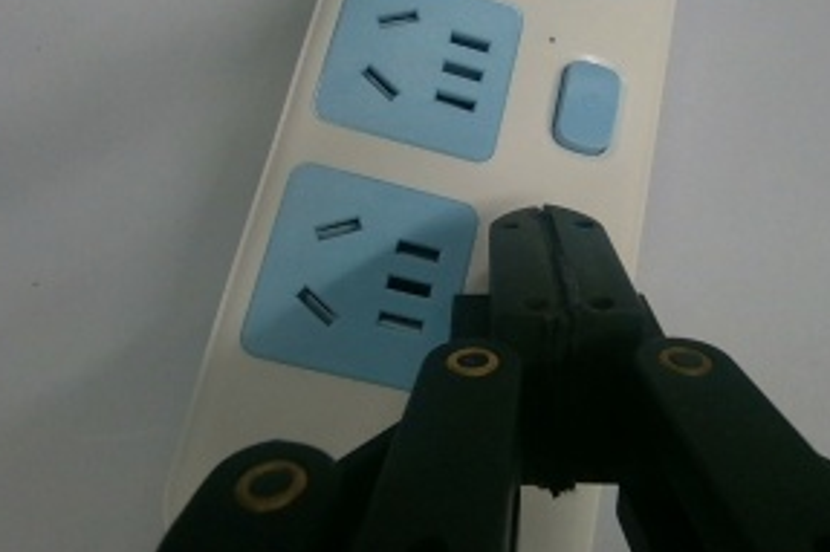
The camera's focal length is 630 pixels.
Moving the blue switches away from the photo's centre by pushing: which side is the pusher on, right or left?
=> left
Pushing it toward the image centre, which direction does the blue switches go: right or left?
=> left
